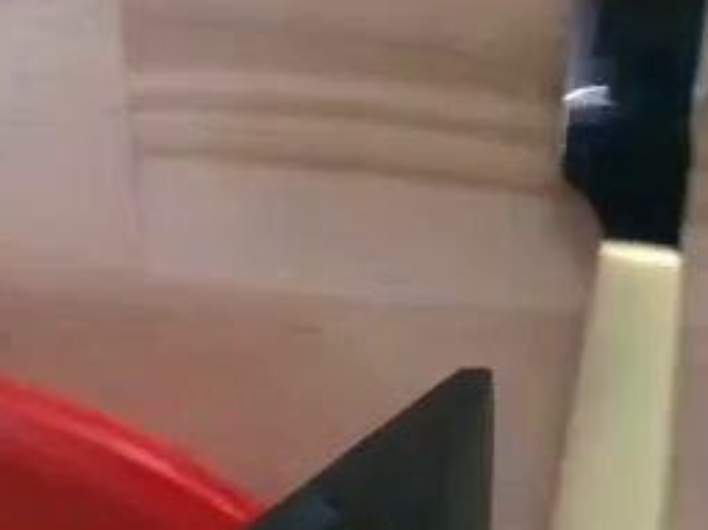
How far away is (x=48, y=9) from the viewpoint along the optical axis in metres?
0.128

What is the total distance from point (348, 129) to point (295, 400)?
4.1cm

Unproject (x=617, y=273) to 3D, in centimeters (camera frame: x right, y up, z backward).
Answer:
(3.4, -0.1, -11.3)

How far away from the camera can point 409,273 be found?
0.411 feet

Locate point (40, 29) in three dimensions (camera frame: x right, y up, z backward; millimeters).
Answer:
(-40, 31, -129)

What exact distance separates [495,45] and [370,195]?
0.026 metres

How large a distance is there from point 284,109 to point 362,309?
0.029m

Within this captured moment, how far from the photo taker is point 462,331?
0.126 meters

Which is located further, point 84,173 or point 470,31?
point 84,173

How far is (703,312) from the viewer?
114mm

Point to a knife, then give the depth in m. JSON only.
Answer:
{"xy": [612, 384], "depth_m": 0.116}

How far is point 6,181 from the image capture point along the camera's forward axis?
13.8cm

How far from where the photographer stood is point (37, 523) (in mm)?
145

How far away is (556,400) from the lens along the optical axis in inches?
4.90

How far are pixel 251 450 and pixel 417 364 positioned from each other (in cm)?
3.0

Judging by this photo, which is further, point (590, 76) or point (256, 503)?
point (256, 503)

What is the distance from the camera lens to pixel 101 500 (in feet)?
0.456
